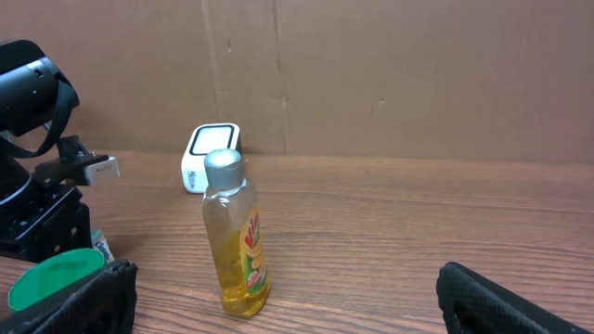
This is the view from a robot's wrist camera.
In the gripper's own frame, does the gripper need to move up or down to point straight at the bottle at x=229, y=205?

down

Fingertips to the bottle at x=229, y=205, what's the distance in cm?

16.3

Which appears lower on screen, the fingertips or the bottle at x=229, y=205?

the fingertips

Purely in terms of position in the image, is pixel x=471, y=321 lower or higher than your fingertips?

lower

